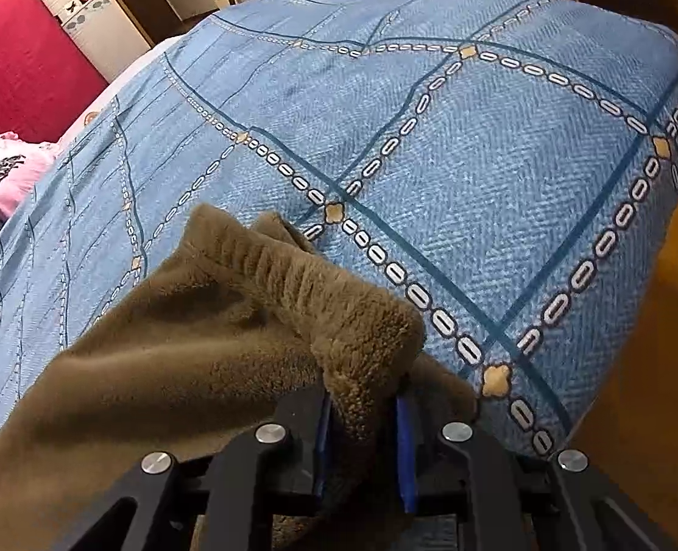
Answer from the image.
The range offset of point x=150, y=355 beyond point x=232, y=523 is 85 mm.
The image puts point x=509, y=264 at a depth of 126 mm.
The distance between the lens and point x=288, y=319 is 126 mm.
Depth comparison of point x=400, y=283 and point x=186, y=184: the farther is point x=186, y=184.
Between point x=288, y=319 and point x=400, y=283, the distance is 49 mm.
